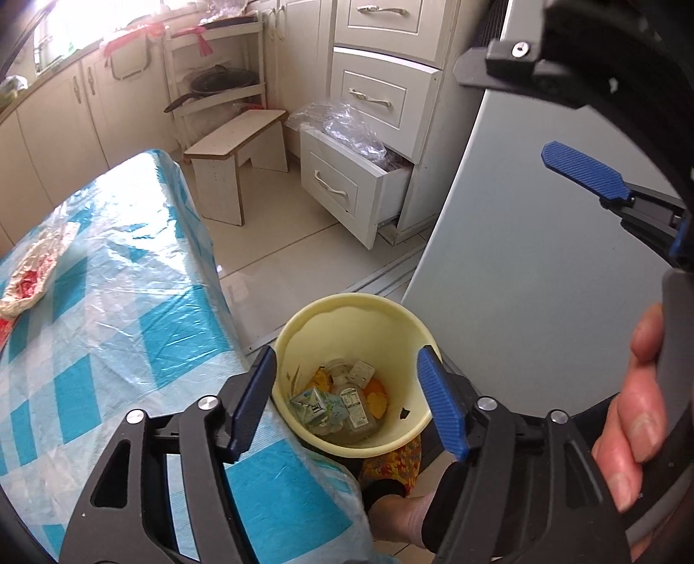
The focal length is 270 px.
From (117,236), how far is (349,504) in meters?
0.284

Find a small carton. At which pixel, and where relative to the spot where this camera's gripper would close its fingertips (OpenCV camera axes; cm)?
(310,401), offset (-4.8, 13.4, 21.9)

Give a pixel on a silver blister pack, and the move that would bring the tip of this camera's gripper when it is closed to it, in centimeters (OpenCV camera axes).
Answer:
(361, 372), offset (3.3, 14.5, 38.2)

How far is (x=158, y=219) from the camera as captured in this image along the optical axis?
0.196 meters

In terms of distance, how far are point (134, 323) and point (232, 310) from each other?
20.03 inches

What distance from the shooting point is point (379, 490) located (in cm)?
32.7

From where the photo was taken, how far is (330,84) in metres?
0.574

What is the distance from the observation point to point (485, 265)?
33.3 cm

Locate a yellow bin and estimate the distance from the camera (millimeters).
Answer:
(299, 330), 361 millimeters

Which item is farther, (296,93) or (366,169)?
(296,93)

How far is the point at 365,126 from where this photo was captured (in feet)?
1.778

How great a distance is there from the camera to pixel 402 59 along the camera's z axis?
1.271 ft

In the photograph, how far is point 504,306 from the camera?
1.101 feet

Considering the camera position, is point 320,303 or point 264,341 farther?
point 264,341

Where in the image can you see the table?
(109, 304)

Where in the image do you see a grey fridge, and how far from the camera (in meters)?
(542, 260), 0.256 meters

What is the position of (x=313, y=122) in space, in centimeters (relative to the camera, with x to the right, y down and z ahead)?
(-7.8, -39.7, 58.0)

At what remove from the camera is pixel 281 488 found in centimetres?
9.4

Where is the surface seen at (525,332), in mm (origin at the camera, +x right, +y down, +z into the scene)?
(262, 73, 318)

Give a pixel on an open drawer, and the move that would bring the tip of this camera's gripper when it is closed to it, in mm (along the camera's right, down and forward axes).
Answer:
(347, 191), offset (6, -248, 474)

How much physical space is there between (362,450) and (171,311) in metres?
0.234

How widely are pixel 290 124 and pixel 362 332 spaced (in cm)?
50.8

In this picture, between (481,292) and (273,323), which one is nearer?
(481,292)
